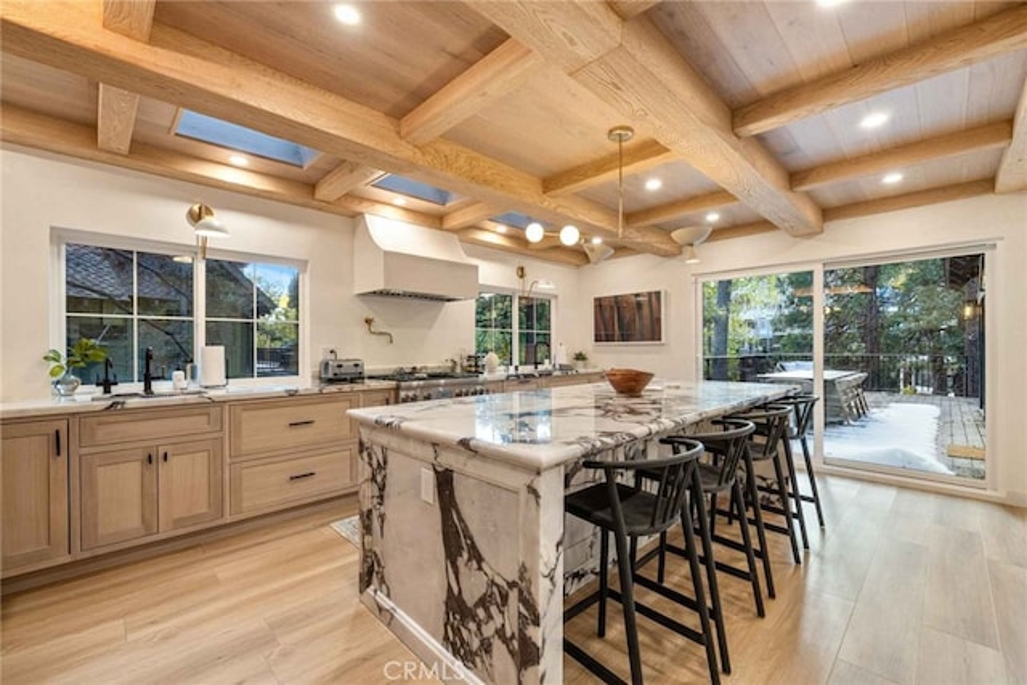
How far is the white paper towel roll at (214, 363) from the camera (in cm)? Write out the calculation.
Endpoints: (212, 345), (212, 387)
Actual span ≈ 29.8 cm
Span in pixels = 387 - 345 = 42 px
Focal length ≈ 450 px
Distance from the camera = focal length × actual span / span in pixels = 450 × 29.8 / 42 = 319.3 cm
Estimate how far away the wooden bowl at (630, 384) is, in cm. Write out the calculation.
Endpoints: (605, 373), (652, 380)
Actual span ≈ 28.8 cm
Span in pixels = √((652 - 605)² + (380 - 373)²) = 48 px
Distance from the camera = focal length × actual span / span in pixels = 450 × 28.8 / 48 = 270.0 cm
